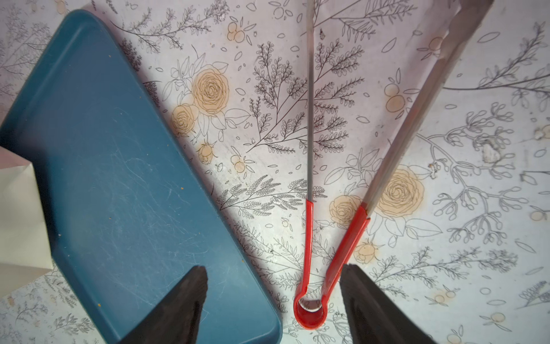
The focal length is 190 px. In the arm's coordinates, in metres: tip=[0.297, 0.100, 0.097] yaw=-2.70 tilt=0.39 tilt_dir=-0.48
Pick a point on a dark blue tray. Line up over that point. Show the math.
Dark blue tray: at (132, 230)
Going straight down, the gripper lands at: (295, 212)
Offset right in the picture ≈ -0.197 m
Offset up in the picture ≈ -0.038 m
Picture right, in the arm's axes = (cos(yaw), sin(yaw)) = (cos(-2.70), sin(-2.70)) = (-0.904, -0.427)
Picture up, in the arm's axes = (-sin(yaw), cos(yaw)) = (0.427, -0.904)
Move = offset right × picture right + offset up × picture up = -0.197 × (-0.904, -0.427) + (-0.038) × (0.427, -0.904) = (0.162, 0.118) m
Target = tip + move = (0.297, 0.100) + (0.162, 0.118) = (0.459, 0.218) m
Length of the move = √(0.162² + 0.118²) = 0.200 m
Already lined up (within 0.02 m)? 0.200 ≥ 0.02, so no
